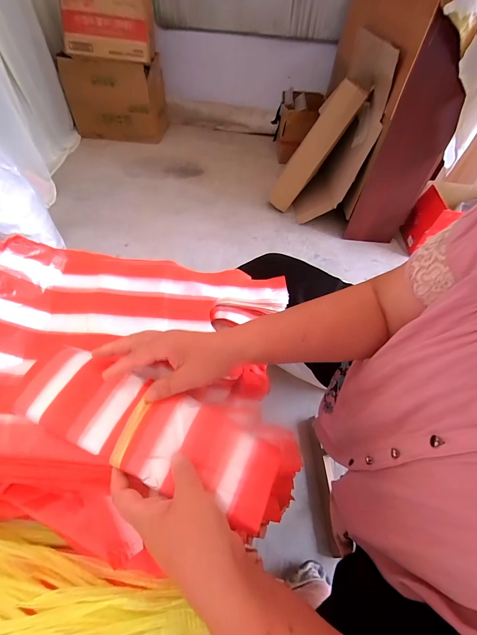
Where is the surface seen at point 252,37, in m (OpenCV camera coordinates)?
(0.090, -1.818, 1.835)

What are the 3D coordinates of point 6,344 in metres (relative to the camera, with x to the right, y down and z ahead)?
(-0.305, 0.036, 0.373)

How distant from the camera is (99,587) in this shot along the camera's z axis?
27.8 centimetres

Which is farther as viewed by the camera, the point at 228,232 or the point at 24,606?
the point at 228,232

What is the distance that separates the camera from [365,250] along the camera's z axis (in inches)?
54.14

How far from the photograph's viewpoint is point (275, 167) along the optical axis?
181.1 cm

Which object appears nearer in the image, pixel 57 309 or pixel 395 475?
pixel 395 475

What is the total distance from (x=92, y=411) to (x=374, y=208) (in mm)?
1413

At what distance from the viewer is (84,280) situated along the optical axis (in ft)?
1.525

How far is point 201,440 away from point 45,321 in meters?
0.301

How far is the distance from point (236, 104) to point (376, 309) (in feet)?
7.698

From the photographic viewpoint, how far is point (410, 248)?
4.460 feet

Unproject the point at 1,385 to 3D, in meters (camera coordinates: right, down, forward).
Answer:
(-0.289, 0.083, 0.346)

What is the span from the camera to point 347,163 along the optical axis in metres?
1.261

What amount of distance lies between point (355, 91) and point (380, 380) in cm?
132.9

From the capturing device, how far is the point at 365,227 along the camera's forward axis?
138.1 centimetres

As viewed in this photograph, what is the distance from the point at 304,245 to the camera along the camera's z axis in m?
1.411

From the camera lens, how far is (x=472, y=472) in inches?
8.78

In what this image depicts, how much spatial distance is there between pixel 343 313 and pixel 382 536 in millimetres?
253

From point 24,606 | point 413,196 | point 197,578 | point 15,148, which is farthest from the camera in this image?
point 15,148

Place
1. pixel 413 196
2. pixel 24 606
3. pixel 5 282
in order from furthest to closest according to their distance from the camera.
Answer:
pixel 413 196 → pixel 5 282 → pixel 24 606

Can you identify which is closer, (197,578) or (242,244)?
(197,578)

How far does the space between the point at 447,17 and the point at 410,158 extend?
1.371 feet
